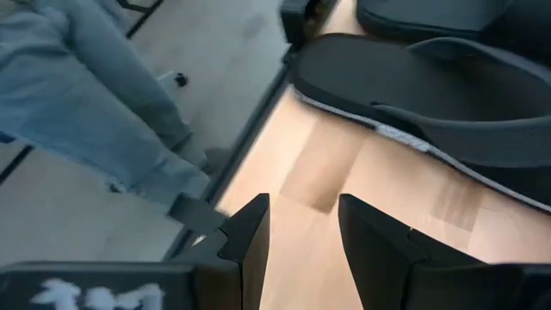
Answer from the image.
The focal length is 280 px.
Where's the flip-flop seen at x=448, y=86 relative to the claw, left or right? Use a full sentence.
Relative to the gripper, the flip-flop seen at x=448, y=86 is on the right.
How far does the hand have to reach forward to get level with the flip-flop seen at x=448, y=86? Roughly is fine. Use a full sentence.
The remaining forward travel before the fingers are even with the flip-flop seen at x=448, y=86 is 13 cm.
up/down in my cam frame to face the flip-flop seen at x=448, y=86
Use a full sentence.
In the camera picture, the jaws need to travel toward the flip-flop seen at x=448, y=86 by going up.
